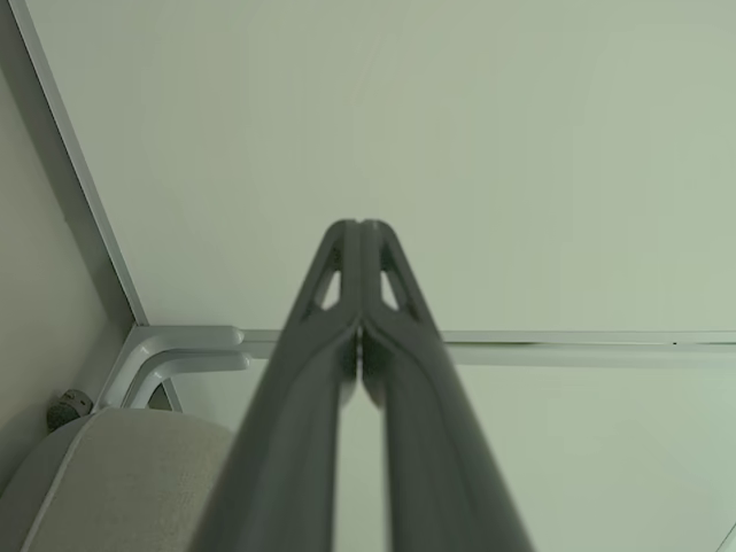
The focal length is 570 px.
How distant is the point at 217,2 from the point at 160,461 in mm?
524

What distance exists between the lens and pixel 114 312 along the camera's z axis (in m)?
0.97

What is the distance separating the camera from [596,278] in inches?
31.94

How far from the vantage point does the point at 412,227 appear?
0.77m

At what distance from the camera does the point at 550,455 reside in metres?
1.07

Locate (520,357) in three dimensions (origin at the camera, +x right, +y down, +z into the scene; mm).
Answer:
(238, 124, 903)

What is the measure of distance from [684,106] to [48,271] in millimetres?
845

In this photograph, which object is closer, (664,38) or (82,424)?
(664,38)

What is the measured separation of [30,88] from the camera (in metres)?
0.71

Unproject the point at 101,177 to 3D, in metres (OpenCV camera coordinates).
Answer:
(-0.359, -0.133, 0.735)

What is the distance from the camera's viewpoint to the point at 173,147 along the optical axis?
699 mm

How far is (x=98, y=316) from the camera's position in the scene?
3.050ft

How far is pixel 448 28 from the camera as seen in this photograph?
581 millimetres

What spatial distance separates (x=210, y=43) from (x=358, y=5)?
0.571 feet

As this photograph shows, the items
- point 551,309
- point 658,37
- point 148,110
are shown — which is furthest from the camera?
point 551,309

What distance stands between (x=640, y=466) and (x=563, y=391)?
0.888ft

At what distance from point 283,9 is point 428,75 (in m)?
0.18

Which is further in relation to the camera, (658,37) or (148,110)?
(148,110)

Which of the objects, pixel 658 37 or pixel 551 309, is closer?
pixel 658 37

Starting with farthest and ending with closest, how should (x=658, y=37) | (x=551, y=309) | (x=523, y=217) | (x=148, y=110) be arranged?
(x=551, y=309), (x=523, y=217), (x=148, y=110), (x=658, y=37)

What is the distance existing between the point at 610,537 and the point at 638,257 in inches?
30.60

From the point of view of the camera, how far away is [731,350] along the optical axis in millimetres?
862

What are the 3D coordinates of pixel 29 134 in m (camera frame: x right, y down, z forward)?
(-0.457, -0.190, 0.720)
